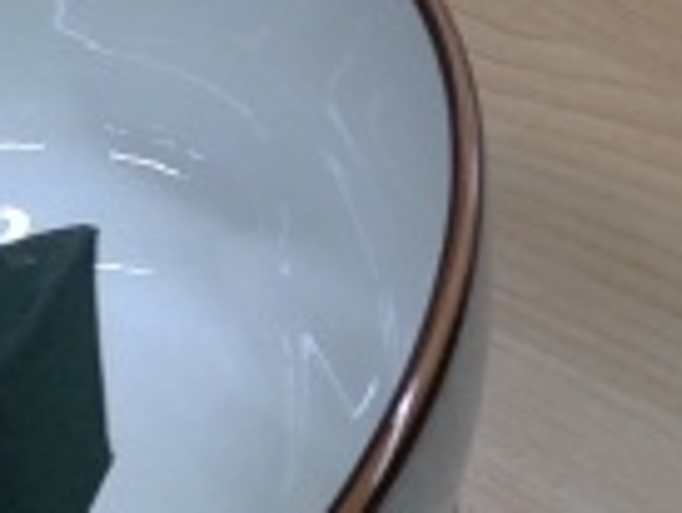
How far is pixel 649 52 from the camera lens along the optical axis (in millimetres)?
254

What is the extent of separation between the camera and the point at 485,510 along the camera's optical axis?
198 mm

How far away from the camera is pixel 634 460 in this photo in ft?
0.659

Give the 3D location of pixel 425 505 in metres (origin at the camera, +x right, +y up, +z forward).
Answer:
(0.010, -0.028, 0.123)

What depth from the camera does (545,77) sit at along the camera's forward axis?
253mm

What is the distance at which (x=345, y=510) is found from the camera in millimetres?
112

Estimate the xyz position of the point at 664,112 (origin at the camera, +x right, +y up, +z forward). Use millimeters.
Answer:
(73, 33, 244)

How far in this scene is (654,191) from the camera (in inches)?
9.15

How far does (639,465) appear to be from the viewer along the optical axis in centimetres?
20.0

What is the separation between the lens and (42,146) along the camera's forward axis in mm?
198

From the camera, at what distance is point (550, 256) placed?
0.742ft

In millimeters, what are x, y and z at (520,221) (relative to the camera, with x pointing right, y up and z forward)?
(38, 8, 231)
